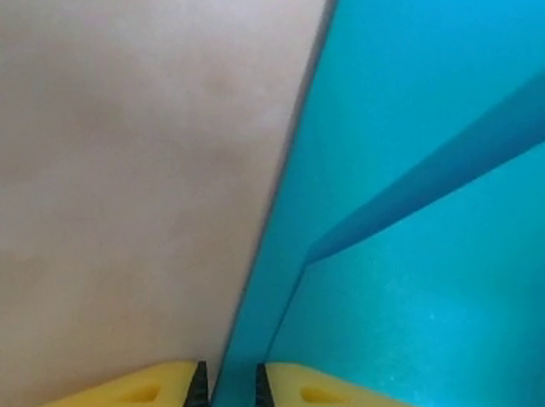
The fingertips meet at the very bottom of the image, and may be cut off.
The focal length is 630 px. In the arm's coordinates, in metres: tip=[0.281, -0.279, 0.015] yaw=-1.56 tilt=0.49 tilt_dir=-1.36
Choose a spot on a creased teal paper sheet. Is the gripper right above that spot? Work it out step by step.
Creased teal paper sheet: pixel (504, 243)
Spot straight below the gripper: (231, 390)
Error right in the image ≈ 0.043 m
Error up in the image ≈ 0.019 m
Image right, in the arm's axes = (cos(yaw), sin(yaw)) = (cos(-1.56), sin(-1.56)) = (0.011, -1.000)
Image up, in the arm's axes = (-sin(yaw), cos(yaw)) = (1.000, 0.011)
Move = error right × image right + error up × image up = 0.043 × (0.011, -1.000) + 0.019 × (1.000, 0.011) = (0.019, -0.043) m
Target = tip + move = (0.281, -0.279) + (0.019, -0.043) = (0.300, -0.322) m
Length of the move = √(0.019² + (-0.043)²) = 0.047 m
Lined up (within 0.02 m)? 0.047 ≥ 0.02, so no
